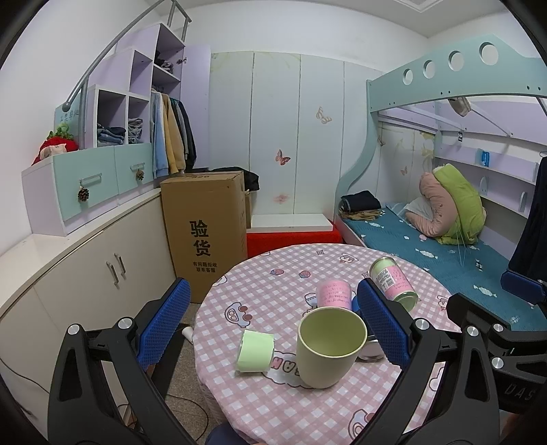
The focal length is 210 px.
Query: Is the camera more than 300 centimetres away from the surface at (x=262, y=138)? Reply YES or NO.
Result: NO
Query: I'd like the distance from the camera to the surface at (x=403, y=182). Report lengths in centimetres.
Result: 181.4 centimetres
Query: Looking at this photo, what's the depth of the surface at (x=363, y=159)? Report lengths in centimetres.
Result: 172.0 centimetres
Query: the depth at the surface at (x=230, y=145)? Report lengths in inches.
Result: 65.4 inches
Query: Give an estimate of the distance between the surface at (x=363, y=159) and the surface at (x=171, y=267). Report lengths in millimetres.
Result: 1767 millimetres
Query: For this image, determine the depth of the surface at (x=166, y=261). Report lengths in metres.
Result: 1.142 metres
